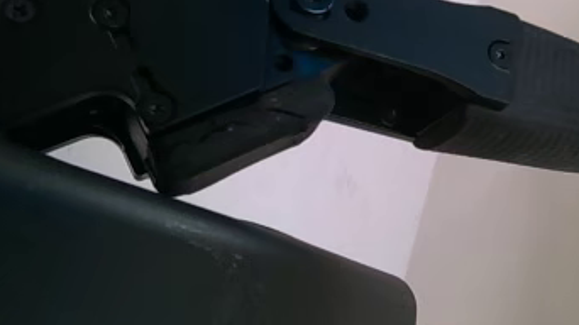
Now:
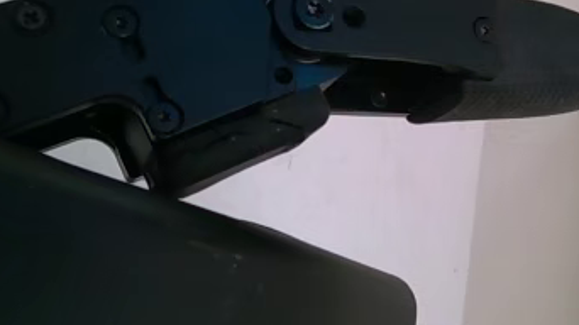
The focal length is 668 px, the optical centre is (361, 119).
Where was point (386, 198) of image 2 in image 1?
[321, 201]
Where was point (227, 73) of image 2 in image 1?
moved
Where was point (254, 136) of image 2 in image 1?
on the gripper
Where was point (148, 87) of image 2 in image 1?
on the gripper
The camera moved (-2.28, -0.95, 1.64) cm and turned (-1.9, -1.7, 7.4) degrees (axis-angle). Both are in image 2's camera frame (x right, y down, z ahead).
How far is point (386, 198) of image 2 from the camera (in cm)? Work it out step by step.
Same point in image 1: (321, 201)
Lens distortion: small
Without the rotation = (321, 201) rotated by (1.9, 1.7, -7.4) degrees = (350, 182)
Parallax in x = 350 - 386 = -36 px
Pixels from centre = 350 - 361 = -11 px
Depth = (focal length * move right - pixels from centre * move ahead) / parallax = (668 * (-2.28) - (-11) * 1.64) / (-36) = (-1523.04 - (-18.04)) / (-36) = -1505 / (-36) = 41.8 cm
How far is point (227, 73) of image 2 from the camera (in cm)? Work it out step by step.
Same point in image 1: it moved, so can't triangulate
Estimated depth ~ 8.4 cm
